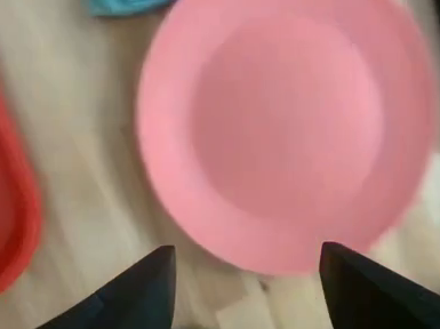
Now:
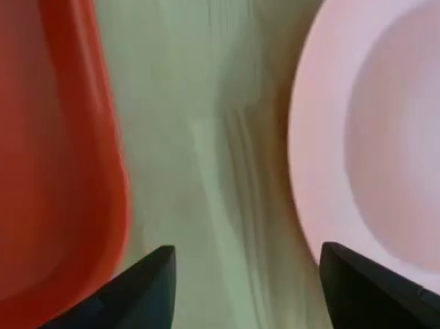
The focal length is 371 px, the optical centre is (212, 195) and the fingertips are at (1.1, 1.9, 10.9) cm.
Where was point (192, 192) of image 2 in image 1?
[89, 191]
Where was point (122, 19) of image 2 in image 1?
[26, 86]
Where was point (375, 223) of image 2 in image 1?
[235, 197]
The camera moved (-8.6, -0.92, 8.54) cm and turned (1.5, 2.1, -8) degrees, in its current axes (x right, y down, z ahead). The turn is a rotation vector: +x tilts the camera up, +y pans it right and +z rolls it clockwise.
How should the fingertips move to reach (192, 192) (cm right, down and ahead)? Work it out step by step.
In image 1: (89, 191)
Lens distortion: small
Corrected for the turn = (89, 191) rotated by (-1.5, -2.1, 8) degrees = (75, 182)
Disparity in x = 75 - 192 = -117 px
Pixels from centre = 75 - 212 = -137 px
Depth = (focal length · move right - pixels from centre · move ahead) / disparity = (371 · (-8.6) - (-137) · 8.54) / (-117) = (-3190.6 - (-1169.98)) / (-117) = -2020.62 / (-117) = 17.3 cm
Right of the camera = (x - centre x) · depth / focal length = (192 - 212) · 17.3 / 371 = -0.9 cm
Down from the camera = (y - centre y) · depth / focal length = (192 - 195) · 17.3 / 371 = -0.1 cm
Offset = (right, down, depth) - fingertips = (-0.9, -0.1, 17.3) - (1.1, 1.9, 10.9) = (-2.0, -2.0, 6.4) cm
Would the fingertips close on that exact spot? no
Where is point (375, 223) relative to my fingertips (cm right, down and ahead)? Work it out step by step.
In image 1: (235, 197)
Lens distortion: small
Corrected for the turn = (235, 197) rotated by (-1.5, -2.1, 8) degrees = (220, 209)
Disparity in x = 220 - 375 = -155 px
Pixels from centre = 220 - 212 = 8 px
Depth = (focal length · move right - pixels from centre · move ahead) / disparity = (371 · (-8.6) - 8 · 8.54) / (-155) = (-3190.6 - 68.32) / (-155) = -3258.92 / (-155) = 21.0 cm
Right of the camera = (x - centre x) · depth / focal length = (375 - 212) · 21.0 / 371 = 9.2 cm
Down from the camera = (y - centre y) · depth / focal length = (223 - 195) · 21.0 / 371 = 1.6 cm
Offset = (right, down, depth) - fingertips = (9.2, 1.6, 21.0) - (1.1, 1.9, 10.9) = (8.1, -0.3, 10.1) cm
Would the fingertips close on that exact spot? no
